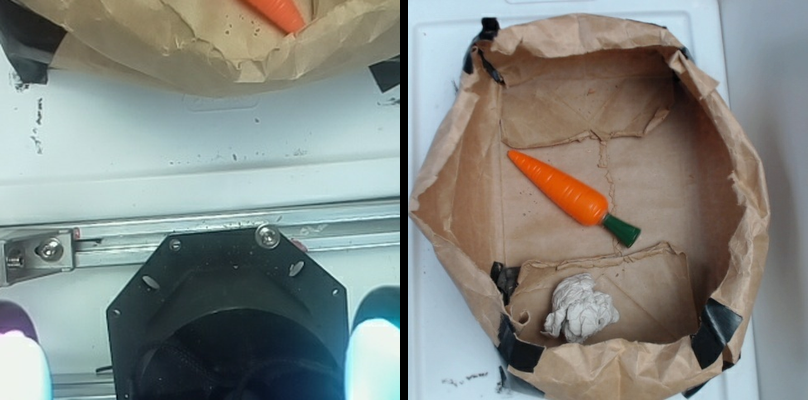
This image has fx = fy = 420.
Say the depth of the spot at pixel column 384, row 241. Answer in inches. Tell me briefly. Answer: Somewhere near 11.4 inches.
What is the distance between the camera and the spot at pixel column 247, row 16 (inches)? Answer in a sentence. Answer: The camera is 10.3 inches from the spot at pixel column 247, row 16.
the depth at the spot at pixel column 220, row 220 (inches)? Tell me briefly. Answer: About 11.1 inches.
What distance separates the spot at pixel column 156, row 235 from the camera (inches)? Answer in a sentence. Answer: It's about 11.3 inches away.
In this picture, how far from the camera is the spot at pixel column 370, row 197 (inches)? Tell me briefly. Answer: Around 11.3 inches.
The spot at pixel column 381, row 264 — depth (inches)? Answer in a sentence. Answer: That's 11.5 inches.
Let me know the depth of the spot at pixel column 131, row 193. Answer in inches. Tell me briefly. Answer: Somewhere near 11.1 inches.
